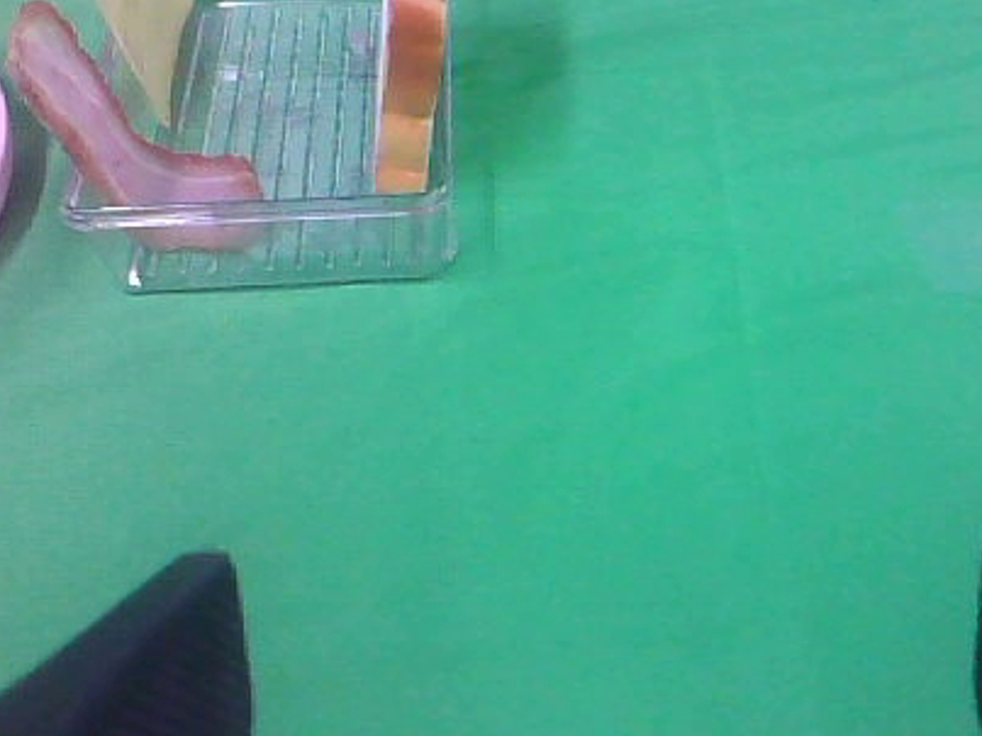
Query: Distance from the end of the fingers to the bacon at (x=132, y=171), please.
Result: The bacon at (x=132, y=171) is 0.375 metres away.
